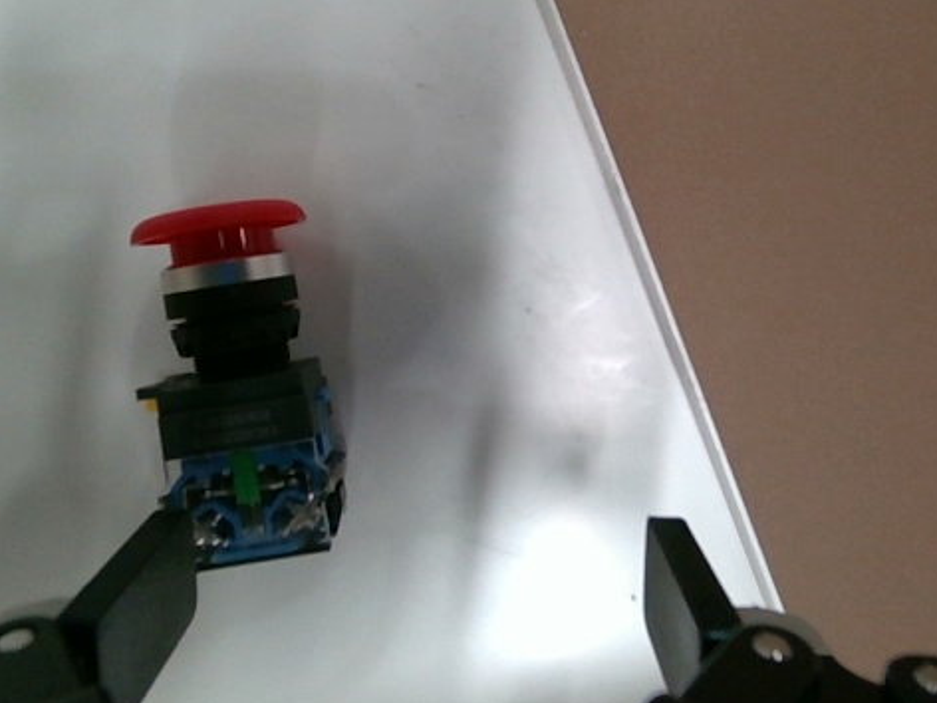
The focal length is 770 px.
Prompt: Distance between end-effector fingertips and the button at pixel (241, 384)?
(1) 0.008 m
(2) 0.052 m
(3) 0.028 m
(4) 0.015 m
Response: 2

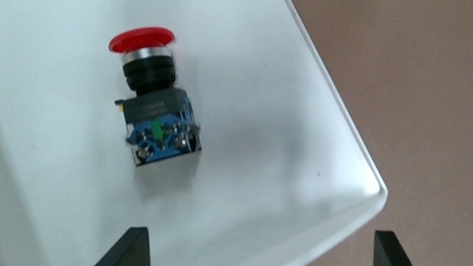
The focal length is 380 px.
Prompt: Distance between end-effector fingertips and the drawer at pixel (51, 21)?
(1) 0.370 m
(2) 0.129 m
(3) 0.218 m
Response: 3

